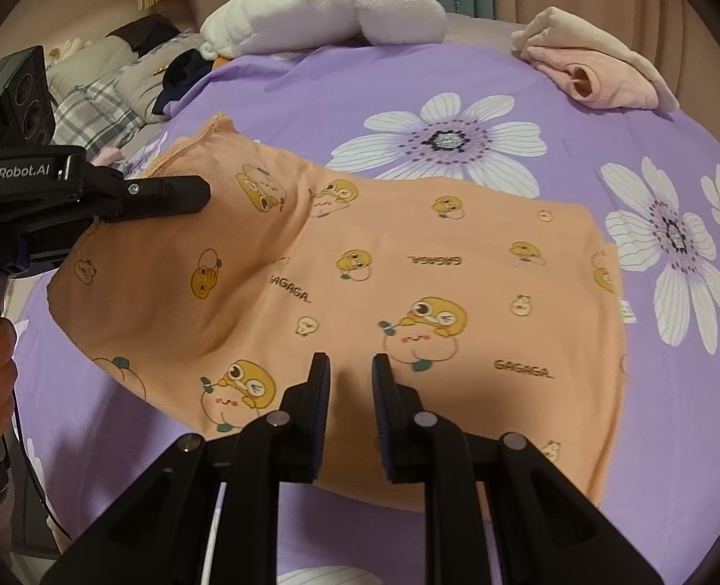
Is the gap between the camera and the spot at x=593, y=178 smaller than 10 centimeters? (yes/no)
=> No
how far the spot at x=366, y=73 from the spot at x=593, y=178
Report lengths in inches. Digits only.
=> 14.1
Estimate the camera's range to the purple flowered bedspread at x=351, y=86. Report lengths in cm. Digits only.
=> 37.3
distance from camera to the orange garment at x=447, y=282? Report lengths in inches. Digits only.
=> 6.7
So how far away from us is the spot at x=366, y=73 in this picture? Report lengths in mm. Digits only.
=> 368
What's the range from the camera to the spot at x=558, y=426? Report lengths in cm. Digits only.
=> 11.5
